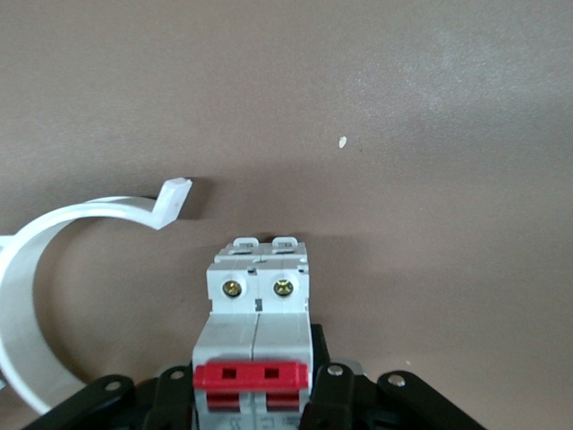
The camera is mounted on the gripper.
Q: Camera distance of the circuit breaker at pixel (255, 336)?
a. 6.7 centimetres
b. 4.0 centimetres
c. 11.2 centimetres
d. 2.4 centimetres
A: c. 11.2 centimetres
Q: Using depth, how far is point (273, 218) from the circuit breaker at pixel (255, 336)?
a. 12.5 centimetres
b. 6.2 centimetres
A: b. 6.2 centimetres
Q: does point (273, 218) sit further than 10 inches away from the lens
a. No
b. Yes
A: a. No
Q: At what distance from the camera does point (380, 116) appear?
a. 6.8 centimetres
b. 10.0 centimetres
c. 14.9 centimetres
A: c. 14.9 centimetres
